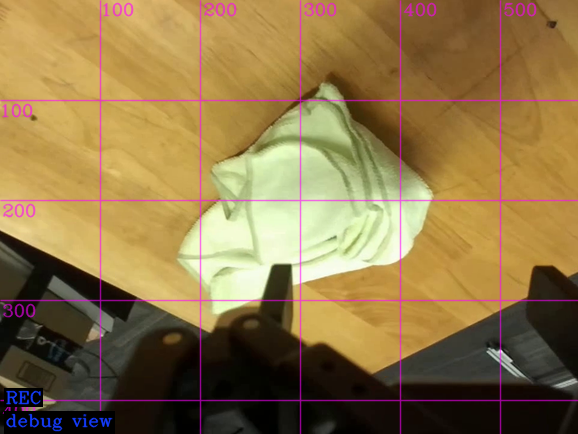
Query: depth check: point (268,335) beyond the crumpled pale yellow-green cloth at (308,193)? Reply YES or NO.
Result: NO
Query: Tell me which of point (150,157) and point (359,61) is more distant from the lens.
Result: point (150,157)
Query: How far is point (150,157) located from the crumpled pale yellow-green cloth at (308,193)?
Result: approximately 14.2 cm
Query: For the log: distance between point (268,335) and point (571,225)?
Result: approximately 35.7 cm
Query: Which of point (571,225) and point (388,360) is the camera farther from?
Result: point (388,360)
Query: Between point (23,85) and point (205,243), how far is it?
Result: approximately 17.9 cm
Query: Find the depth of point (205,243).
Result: approximately 40.5 cm
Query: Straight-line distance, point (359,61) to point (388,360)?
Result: approximately 37.6 cm
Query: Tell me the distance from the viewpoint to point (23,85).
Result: approximately 34.3 cm
